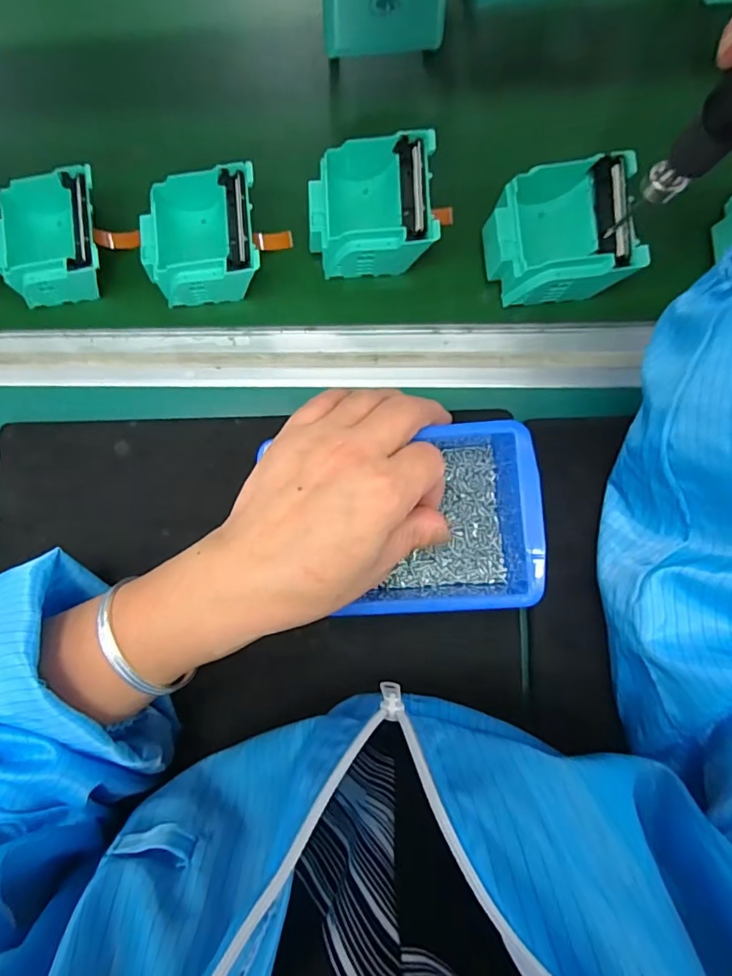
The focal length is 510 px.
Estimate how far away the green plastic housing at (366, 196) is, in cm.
33.5
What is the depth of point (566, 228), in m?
0.30
